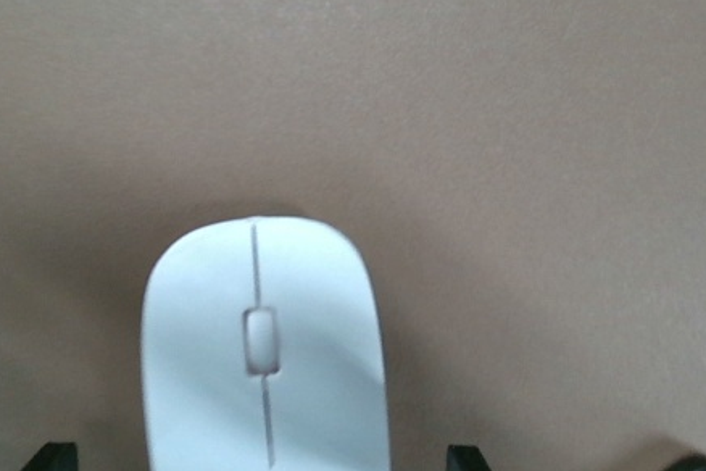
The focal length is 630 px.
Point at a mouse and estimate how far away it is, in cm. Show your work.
Position in the image: (260, 328)
Edge pixels: (146, 418), (385, 405)
Span in pixels = √((385 − 146)² + (418 − 405)²) = 239 px
True span ≈ 6.0 cm
Depth = focal length × true span ÷ span in pixels = 630 × 6.0 ÷ 239 = 15.8 cm
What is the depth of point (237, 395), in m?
0.154
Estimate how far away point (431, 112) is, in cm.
16.1
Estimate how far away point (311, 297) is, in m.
0.154
